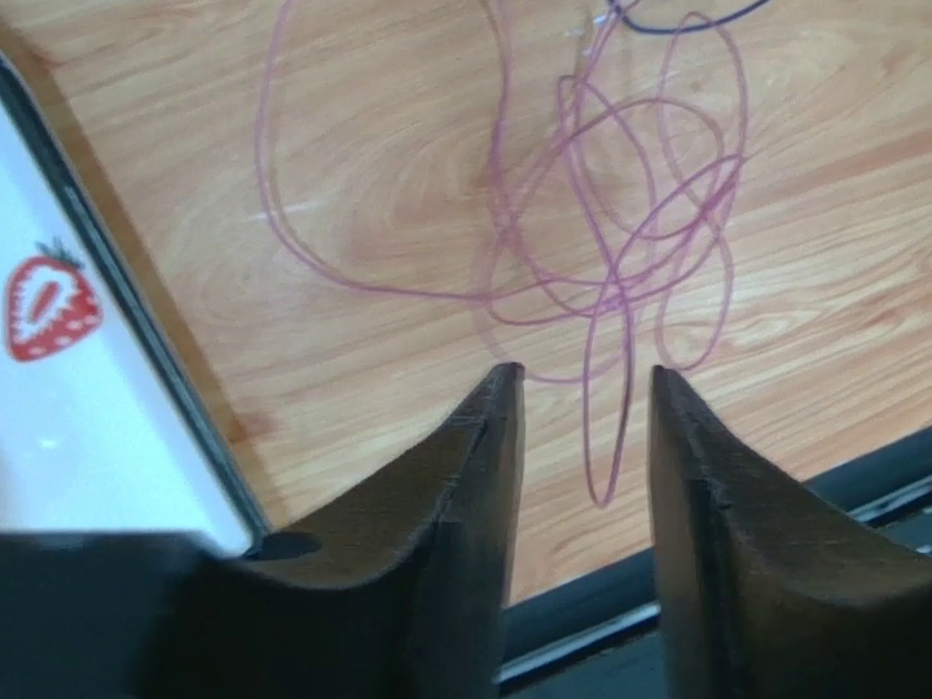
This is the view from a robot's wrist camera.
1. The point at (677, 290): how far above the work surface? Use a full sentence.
The point at (677, 290) is 0.0 cm above the work surface.
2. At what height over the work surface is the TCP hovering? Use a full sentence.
The fingertips are 17.3 cm off the work surface.
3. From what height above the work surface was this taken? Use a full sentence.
The camera is 31.1 cm above the work surface.
